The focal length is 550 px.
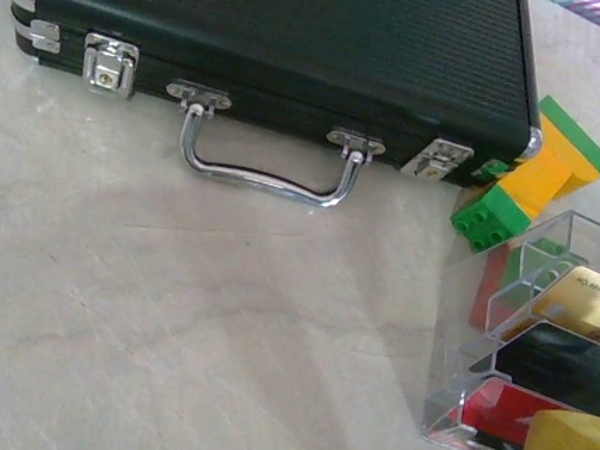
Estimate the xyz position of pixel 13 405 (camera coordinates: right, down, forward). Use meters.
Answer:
(-0.129, 0.081, 0.233)

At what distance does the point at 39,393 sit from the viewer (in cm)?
23.9

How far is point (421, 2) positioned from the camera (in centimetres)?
33.1

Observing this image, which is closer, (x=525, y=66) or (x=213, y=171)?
(x=213, y=171)

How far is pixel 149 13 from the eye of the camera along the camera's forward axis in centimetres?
25.9

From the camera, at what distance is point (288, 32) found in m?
0.286

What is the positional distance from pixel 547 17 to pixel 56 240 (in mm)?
440

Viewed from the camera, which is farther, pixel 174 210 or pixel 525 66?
pixel 525 66

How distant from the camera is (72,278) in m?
0.263

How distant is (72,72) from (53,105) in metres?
0.021

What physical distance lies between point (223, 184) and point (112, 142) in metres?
0.066

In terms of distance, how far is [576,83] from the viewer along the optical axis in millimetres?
471

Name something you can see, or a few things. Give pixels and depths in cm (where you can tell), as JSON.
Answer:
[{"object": "red card", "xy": [498, 408], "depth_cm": 28.5}, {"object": "clear rack", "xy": [588, 248]}, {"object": "black card", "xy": [574, 366], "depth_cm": 28.5}]

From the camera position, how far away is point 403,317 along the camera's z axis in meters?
0.328

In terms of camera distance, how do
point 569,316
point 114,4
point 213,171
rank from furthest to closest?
point 213,171 → point 569,316 → point 114,4

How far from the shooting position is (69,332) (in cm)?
25.4

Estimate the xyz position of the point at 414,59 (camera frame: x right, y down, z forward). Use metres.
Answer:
(0.062, -0.091, 0.312)

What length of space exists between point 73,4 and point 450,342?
0.871ft
